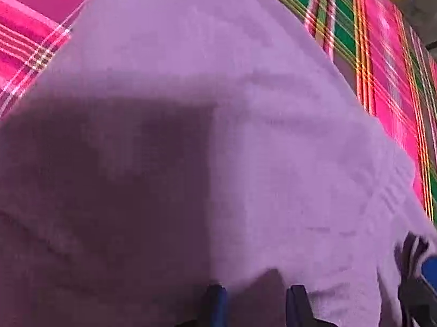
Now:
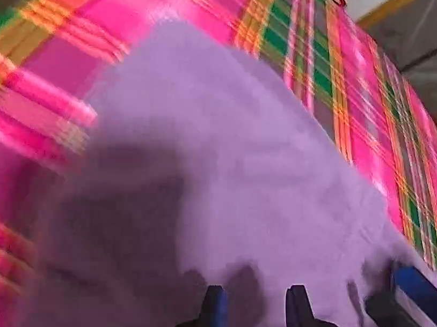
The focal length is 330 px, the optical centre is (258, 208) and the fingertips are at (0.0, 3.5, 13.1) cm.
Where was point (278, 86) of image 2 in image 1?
[296, 27]
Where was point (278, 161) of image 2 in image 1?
[292, 105]
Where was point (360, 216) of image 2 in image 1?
[383, 175]
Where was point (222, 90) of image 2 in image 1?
[229, 21]
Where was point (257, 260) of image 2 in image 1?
[262, 222]
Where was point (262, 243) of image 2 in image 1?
[268, 201]
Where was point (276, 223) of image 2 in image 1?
[285, 177]
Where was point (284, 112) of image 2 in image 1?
[302, 55]
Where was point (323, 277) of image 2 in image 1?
[337, 246]
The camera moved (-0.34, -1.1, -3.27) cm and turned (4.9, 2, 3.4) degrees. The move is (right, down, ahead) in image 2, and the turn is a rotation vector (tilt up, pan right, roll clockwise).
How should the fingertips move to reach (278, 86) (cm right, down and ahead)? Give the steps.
Same point in image 1: (296, 27)
Lens distortion: too large to triangulate
Depth ≈ 23.5 cm
Right of the camera ≈ 1.5 cm
Down from the camera ≈ -9.2 cm
From the fingertips = (right, down, depth) - fingertips = (1.5, -9.2, 23.5) - (0.0, 3.5, 13.1) = (1.5, -12.7, 10.4) cm
If I closed now, would that point be between the fingertips? no
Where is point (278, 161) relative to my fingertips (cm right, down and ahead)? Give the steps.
Same point in image 1: (292, 105)
Lens distortion: too large to triangulate
Depth ≈ 18.8 cm
Right of the camera = (x - centre x) × depth / focal length = (278 - 258) × 18.8 / 330 = 1.1 cm
Down from the camera = (y - centre y) × depth / focal length = (161 - 208) × 18.8 / 330 = -2.7 cm
From the fingertips = (right, down, depth) - fingertips = (1.1, -2.7, 18.8) - (0.0, 3.5, 13.1) = (1.1, -6.2, 5.7) cm
If I closed now, would that point be between the fingertips? no
